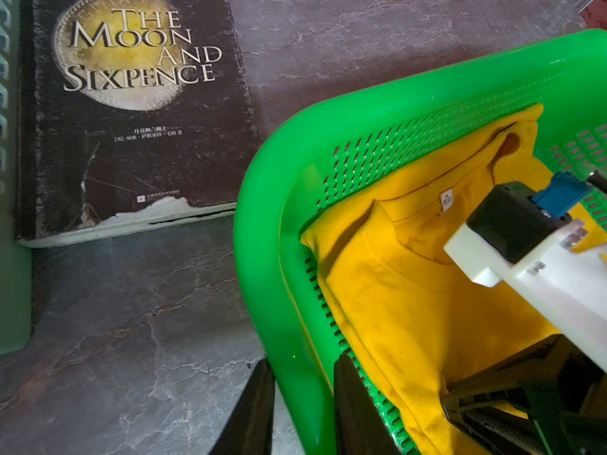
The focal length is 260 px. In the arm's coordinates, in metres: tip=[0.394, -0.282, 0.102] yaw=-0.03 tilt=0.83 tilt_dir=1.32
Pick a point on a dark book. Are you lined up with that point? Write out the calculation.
Dark book: pixel (137, 112)
Spot straight below the gripper: (304, 367)
Error right in the picture ≈ -0.105 m
Error up in the picture ≈ 0.147 m
Picture right, in the arm's axes = (cos(yaw), sin(yaw)) = (cos(-0.03), sin(-0.03)) = (1.000, -0.030)
Picture up, in the arm's axes = (-sin(yaw), cos(yaw)) = (0.030, 1.000)
Move = error right · picture right + error up · picture up = -0.105 · (1.000, -0.030) + 0.147 · (0.030, 1.000) = (-0.101, 0.150) m
New position = tip + move = (0.394, -0.282) + (-0.101, 0.150) = (0.293, -0.132) m
Length of the move = √((-0.101)² + 0.150²) = 0.181 m
Lined up (within 0.02 m)? 0.181 ≥ 0.02, so no
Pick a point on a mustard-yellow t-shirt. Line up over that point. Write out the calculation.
Mustard-yellow t-shirt: pixel (409, 313)
Spot straight below the gripper: (304, 367)
Error right in the picture ≈ 0.093 m
Error up in the picture ≈ 0.019 m
Picture right, in the arm's axes = (cos(yaw), sin(yaw)) = (cos(-0.03), sin(-0.03)) = (1.000, -0.030)
Picture up, in the arm's axes = (-sin(yaw), cos(yaw)) = (0.030, 1.000)
Move = error right · picture right + error up · picture up = 0.093 · (1.000, -0.030) + 0.019 · (0.030, 1.000) = (0.094, 0.016) m
New position = tip + move = (0.394, -0.282) + (0.094, 0.016) = (0.488, -0.266) m
Length of the move = √(0.094² + 0.016²) = 0.095 m
Lined up already (within 0.02 m)? 0.095 ≥ 0.02, so no
